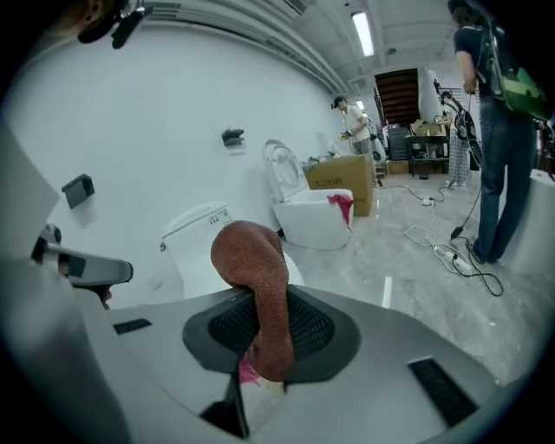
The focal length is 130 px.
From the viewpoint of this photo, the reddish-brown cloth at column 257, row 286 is 8.6 centimeters away.
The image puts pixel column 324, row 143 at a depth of 222.7 centimeters.
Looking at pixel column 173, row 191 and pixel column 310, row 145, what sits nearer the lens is pixel column 173, row 191.
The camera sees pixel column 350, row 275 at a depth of 73.4 centimeters.
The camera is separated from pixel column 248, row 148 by 110.6 centimeters.
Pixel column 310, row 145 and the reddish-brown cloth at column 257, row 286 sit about 223.7 centimeters from each other.
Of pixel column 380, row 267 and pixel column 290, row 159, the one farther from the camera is pixel column 290, row 159.
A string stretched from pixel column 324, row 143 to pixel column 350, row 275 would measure 240.2 centimeters.
